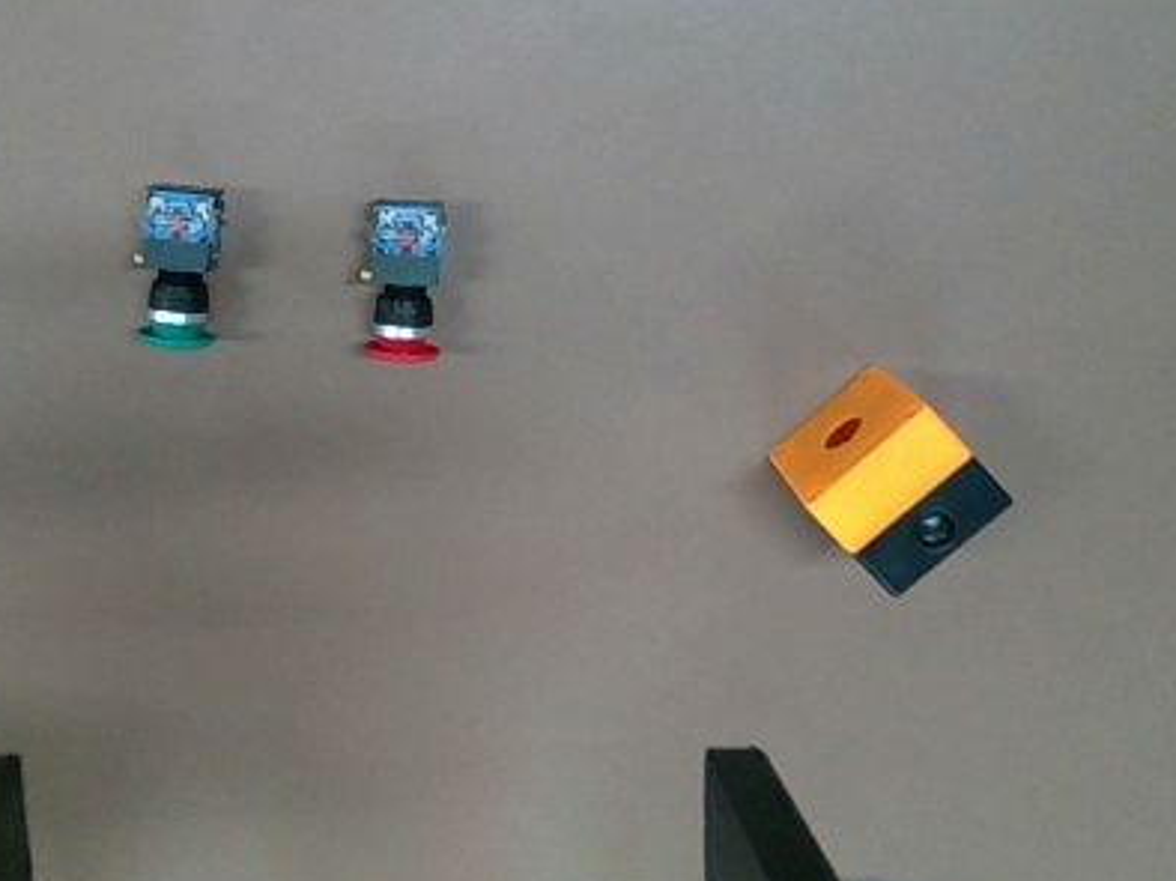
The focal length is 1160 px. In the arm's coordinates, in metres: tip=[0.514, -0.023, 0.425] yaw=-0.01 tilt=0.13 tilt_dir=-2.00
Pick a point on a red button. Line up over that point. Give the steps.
Red button: at (404, 285)
Where the gripper would land: (456, 272)
Gap right in the image ≈ -0.025 m
Gap up in the image ≈ -0.002 m
Image right, in the arm's axes = (cos(yaw), sin(yaw)) = (cos(-0.01), sin(-0.01)) = (1.000, -0.010)
Image up, in the arm's axes = (-sin(yaw), cos(yaw)) = (0.010, 1.000)
Move = gap right × image right + gap up × image up = -0.025 × (1.000, -0.010) + (-0.002) × (0.010, 1.000) = (-0.025, -0.002) m
New position = tip + move = (0.514, -0.023) + (-0.025, -0.002) = (0.489, -0.025) m
Distance to move = √((-0.025)² + (-0.002)²) = 0.025 m
Lined up to begin with (within 0.02 m)? 0.025 ≥ 0.02, so no
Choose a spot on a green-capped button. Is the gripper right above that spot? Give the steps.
Green-capped button: at (177, 267)
Where the gripper would land: (456, 272)
Gap right in the image ≈ -0.133 m
Gap up in the image ≈ 0.009 m
Image right, in the arm's axes = (cos(yaw), sin(yaw)) = (cos(-0.01), sin(-0.01)) = (1.000, -0.010)
Image up, in the arm's axes = (-sin(yaw), cos(yaw)) = (0.010, 1.000)
Move = gap right × image right + gap up × image up = -0.133 × (1.000, -0.010) + 0.009 × (0.010, 1.000) = (-0.133, 0.010) m
New position = tip + move = (0.514, -0.023) + (-0.133, 0.010) = (0.381, -0.013) m
Distance to move = √((-0.133)² + 0.010²) = 0.133 m
Lined up (within 0.02 m)? 0.133 ≥ 0.02, so no
